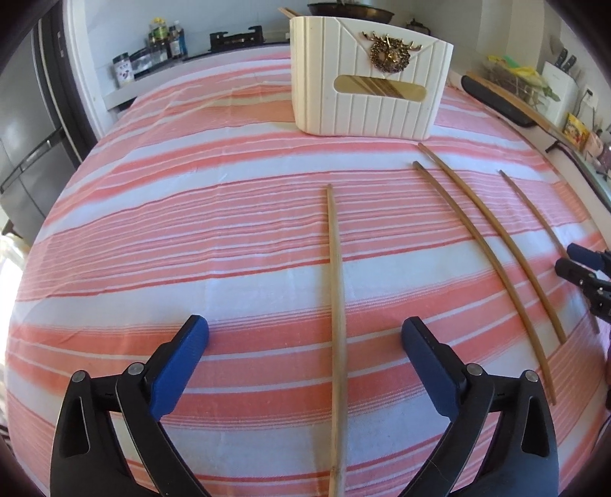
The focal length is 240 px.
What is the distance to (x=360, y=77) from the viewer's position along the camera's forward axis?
0.166 metres

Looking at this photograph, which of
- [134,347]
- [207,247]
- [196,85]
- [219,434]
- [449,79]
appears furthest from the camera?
[449,79]

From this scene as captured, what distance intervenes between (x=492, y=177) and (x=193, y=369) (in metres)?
0.315

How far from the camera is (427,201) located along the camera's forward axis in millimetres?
163

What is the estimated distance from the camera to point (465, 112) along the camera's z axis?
1.029ft

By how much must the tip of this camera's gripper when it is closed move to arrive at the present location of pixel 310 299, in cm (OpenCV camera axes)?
(0.4, -1.1, -1.0)

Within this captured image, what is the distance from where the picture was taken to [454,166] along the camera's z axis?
0.642 feet

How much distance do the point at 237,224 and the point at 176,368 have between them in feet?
0.322

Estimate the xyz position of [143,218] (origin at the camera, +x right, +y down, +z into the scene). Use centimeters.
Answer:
(-12.7, -2.7, 15.5)

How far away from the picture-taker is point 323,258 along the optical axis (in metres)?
0.134

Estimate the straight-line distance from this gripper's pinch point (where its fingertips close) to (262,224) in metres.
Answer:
0.062

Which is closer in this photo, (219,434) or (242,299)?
(219,434)

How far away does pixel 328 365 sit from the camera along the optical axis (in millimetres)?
100

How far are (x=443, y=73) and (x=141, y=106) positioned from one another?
0.585 meters

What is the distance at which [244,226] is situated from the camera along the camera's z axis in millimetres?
148

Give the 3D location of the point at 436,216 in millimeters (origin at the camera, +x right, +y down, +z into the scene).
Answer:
(99, -27, 154)

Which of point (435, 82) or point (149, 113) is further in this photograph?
point (149, 113)

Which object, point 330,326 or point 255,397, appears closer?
point 255,397

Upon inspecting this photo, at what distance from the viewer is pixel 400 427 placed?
0.264 ft

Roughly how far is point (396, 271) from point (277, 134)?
17.8 cm

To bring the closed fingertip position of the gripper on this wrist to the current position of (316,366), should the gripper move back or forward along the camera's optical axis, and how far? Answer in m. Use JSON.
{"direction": "back", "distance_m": 0.030}

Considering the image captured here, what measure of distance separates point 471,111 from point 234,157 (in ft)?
1.548

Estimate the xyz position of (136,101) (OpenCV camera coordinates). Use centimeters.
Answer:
(-43.8, -39.9, 40.5)

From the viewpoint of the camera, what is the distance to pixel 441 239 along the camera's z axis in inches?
5.58

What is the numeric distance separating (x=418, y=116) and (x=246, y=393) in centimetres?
27.5

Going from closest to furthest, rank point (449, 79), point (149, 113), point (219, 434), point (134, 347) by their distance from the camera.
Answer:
1. point (219, 434)
2. point (134, 347)
3. point (149, 113)
4. point (449, 79)

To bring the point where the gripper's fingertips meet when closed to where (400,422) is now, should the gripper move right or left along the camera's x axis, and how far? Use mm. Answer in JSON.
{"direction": "right", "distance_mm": 45}
